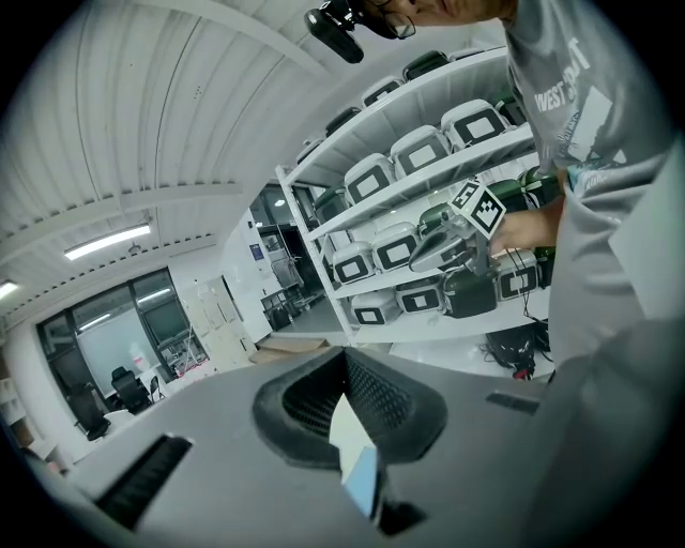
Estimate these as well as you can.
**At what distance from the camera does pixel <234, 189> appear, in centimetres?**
It's about 202.2 centimetres away.

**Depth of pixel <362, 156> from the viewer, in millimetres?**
It's 1064 millimetres away.

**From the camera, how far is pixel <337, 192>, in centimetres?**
Roughly 97.6 centimetres.

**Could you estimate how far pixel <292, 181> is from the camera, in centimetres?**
Roughly 98.0 centimetres from the viewpoint.

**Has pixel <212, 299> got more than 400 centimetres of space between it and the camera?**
no

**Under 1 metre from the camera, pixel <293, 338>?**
no

